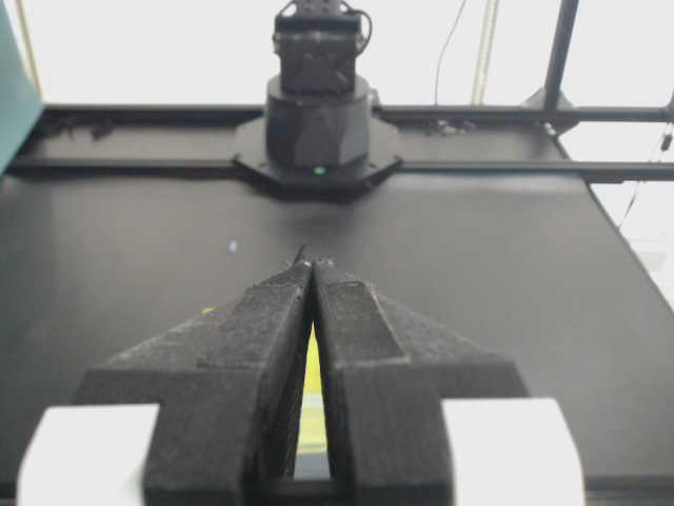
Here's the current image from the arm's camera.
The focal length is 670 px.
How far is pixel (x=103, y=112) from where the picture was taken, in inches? 30.4 inches
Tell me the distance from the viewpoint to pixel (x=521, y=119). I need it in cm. 78.1 centimeters
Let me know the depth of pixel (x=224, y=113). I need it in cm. 76.9 centimeters
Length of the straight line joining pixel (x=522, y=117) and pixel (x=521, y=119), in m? 0.003 meters
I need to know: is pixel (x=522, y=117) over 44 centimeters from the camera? Yes
